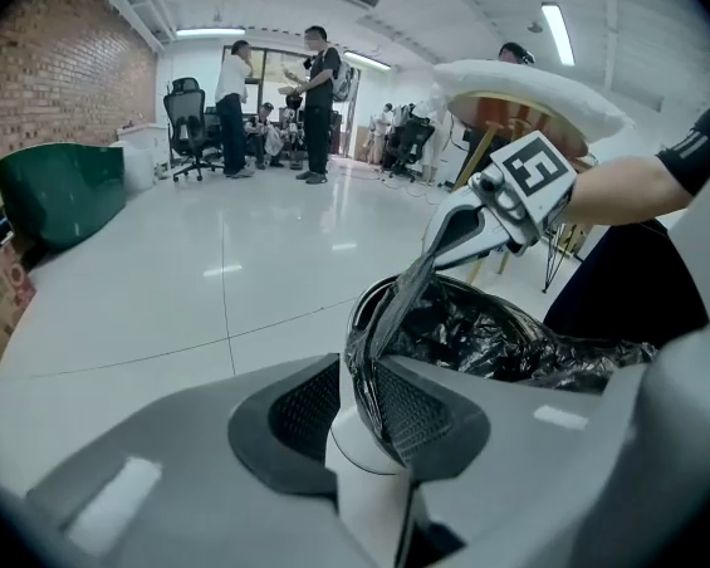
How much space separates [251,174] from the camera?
189.0 centimetres

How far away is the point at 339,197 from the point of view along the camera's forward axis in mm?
1553

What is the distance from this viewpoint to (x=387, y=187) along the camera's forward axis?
7.273 ft

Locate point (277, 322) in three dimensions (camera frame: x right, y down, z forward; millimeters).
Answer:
(-223, 113, 522)

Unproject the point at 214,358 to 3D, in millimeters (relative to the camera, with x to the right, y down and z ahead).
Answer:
(-347, 193, 398)

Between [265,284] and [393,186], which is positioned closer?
[265,284]

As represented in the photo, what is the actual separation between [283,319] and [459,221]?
0.50 m

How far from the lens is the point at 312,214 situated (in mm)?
1174

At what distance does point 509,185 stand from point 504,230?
50mm

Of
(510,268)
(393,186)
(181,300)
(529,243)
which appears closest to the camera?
(529,243)

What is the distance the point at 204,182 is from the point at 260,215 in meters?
1.31

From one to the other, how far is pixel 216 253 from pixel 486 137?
1.30 metres

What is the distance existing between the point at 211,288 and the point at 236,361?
1.001 ft

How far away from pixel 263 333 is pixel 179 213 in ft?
3.94

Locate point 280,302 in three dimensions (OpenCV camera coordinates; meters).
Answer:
(-0.234, 0.060, 0.579)

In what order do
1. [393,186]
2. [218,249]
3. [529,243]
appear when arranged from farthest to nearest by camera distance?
[393,186]
[218,249]
[529,243]

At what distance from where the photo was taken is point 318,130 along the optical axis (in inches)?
62.63

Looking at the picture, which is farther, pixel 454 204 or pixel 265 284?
pixel 265 284

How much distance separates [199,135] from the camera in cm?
134.5

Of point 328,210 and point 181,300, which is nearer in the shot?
point 181,300

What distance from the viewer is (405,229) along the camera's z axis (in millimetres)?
1218

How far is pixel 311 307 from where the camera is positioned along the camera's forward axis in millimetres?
587

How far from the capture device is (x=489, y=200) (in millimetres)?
180
